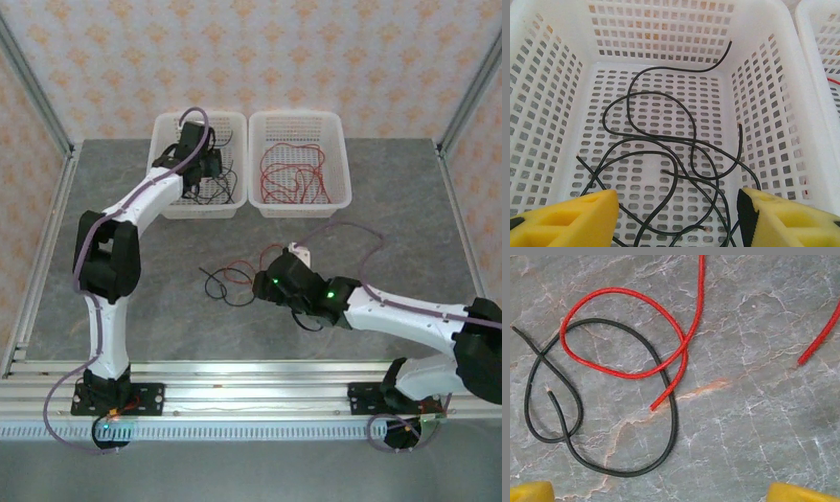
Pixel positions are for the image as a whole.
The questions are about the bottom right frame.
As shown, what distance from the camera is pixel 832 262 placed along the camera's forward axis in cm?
17.1

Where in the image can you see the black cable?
(674, 420)

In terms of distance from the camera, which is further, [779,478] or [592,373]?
[592,373]

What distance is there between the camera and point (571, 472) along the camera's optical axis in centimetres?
22.3

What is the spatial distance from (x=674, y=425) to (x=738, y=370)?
49 millimetres

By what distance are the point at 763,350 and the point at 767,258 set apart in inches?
2.05

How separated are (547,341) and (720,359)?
13.7 centimetres

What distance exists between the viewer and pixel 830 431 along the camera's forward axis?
0.162 meters

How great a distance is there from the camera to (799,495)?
8.3 cm

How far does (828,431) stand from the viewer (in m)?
0.163

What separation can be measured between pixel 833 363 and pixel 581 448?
0.163 meters

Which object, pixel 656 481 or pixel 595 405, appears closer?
pixel 656 481

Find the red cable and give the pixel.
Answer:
[700, 277]

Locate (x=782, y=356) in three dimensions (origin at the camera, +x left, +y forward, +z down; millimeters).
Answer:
(-56, 176, -11)

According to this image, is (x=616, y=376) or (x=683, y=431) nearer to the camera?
(x=683, y=431)

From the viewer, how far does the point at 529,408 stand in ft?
0.809

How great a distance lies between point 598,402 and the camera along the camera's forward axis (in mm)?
221

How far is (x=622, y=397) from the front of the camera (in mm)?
214

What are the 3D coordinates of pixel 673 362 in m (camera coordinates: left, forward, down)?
(0.001, 0.201, -0.010)
